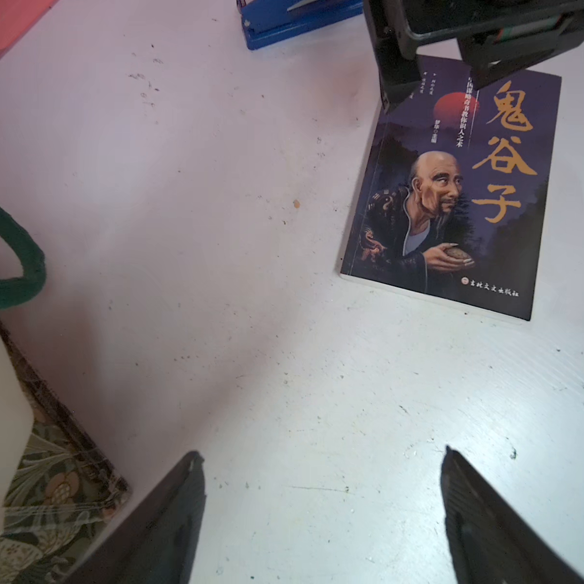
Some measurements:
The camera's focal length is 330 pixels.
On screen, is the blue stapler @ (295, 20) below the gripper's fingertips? no
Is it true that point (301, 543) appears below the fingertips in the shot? yes
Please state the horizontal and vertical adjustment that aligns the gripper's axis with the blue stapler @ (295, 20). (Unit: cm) 2.3 left, 16.4 up
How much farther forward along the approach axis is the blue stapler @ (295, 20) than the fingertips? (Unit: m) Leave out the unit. 0.343
